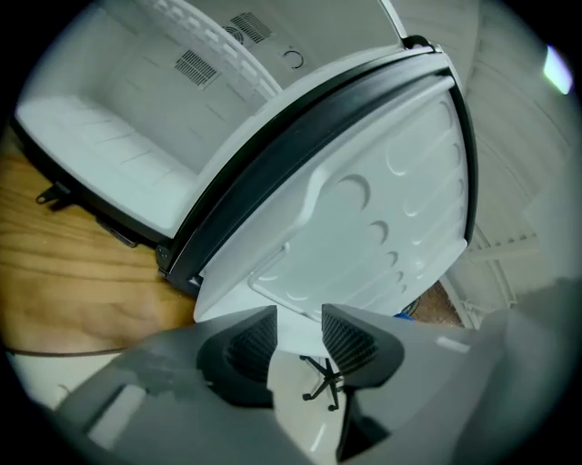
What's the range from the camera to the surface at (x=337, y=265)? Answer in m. Roughly 0.161 m
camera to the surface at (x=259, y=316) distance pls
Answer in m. Roughly 0.094 m
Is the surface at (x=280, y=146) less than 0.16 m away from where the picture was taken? Yes
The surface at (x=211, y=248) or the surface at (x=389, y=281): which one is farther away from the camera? The surface at (x=389, y=281)
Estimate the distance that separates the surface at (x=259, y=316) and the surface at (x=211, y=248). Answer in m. Roughly 0.072 m
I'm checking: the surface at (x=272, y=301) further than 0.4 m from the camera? No
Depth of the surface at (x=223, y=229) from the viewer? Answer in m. Roughly 0.106 m
